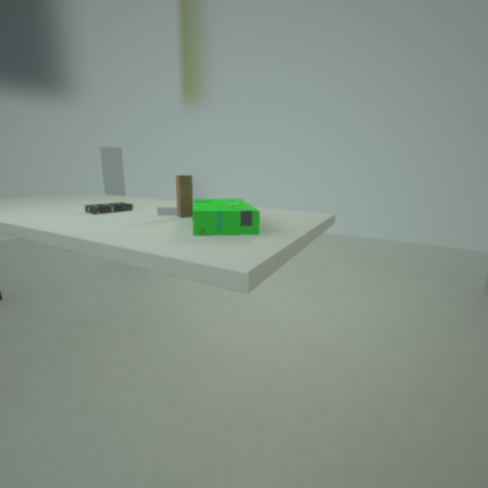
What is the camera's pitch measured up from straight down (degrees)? 75 deg
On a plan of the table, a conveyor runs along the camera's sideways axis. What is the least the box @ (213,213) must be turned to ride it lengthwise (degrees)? 81 deg
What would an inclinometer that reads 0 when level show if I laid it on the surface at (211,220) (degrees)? 90 deg
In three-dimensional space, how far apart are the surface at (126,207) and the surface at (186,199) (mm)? 211 millimetres
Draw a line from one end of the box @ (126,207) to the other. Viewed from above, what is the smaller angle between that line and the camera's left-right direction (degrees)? 53 deg
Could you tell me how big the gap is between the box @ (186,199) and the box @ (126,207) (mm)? 176 millimetres
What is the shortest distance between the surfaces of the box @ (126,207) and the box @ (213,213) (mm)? 208 millimetres
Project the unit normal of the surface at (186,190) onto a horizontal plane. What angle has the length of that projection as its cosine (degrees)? 0 deg
